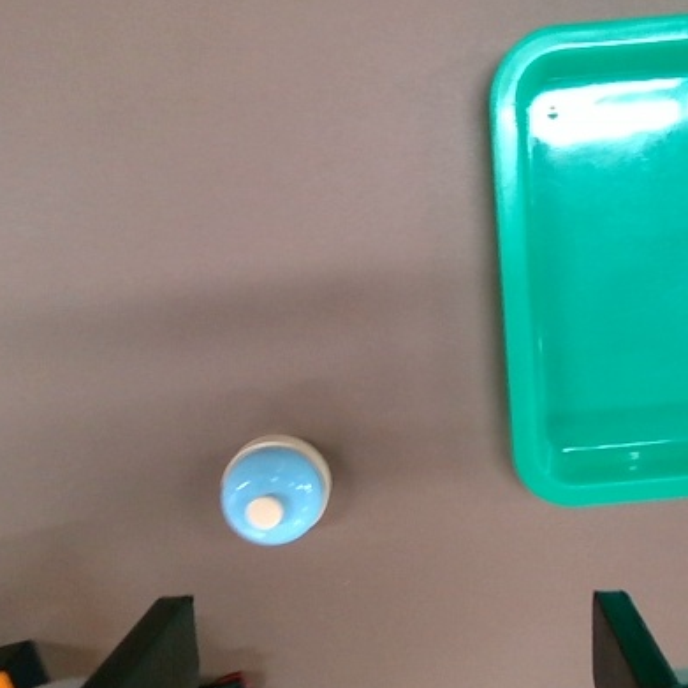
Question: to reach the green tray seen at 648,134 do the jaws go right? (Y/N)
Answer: Y

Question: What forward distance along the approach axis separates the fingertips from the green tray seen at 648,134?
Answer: 9.3 in

